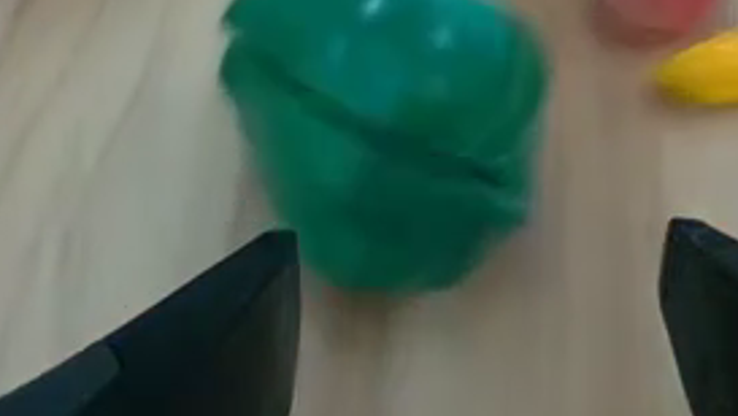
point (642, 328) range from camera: 14.6 cm
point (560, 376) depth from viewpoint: 14.3 cm
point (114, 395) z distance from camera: 6.7 cm
